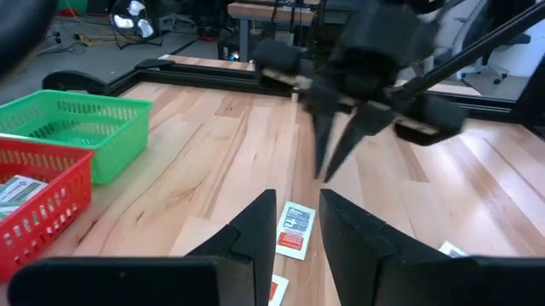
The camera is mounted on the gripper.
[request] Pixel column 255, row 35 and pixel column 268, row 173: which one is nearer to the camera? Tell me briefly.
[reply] That's pixel column 268, row 173.
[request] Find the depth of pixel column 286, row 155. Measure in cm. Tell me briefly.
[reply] Approximately 36.5 cm.
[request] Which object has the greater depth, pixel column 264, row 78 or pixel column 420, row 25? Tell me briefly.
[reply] Looks like pixel column 264, row 78.
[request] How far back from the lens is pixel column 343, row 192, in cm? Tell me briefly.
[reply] 31.0 cm from the camera.
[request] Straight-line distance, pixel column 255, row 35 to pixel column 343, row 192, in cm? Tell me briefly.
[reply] About 176.8 cm.
